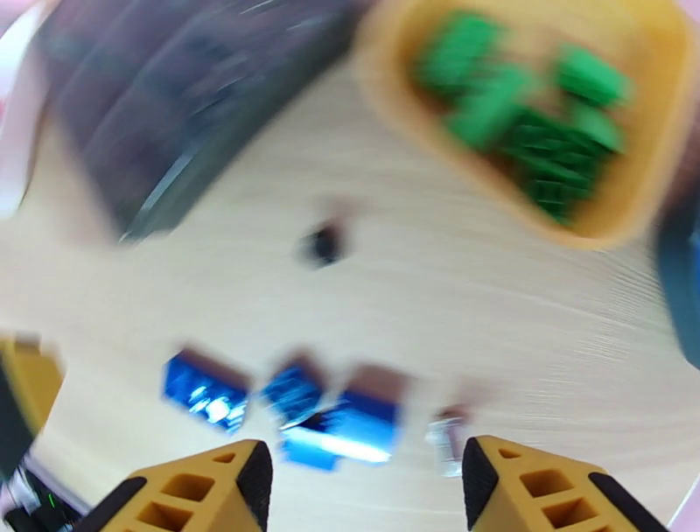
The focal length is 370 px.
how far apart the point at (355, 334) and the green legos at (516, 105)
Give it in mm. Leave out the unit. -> 167
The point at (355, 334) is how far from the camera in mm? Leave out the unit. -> 230
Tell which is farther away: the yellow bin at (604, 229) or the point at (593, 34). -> point at (593, 34)
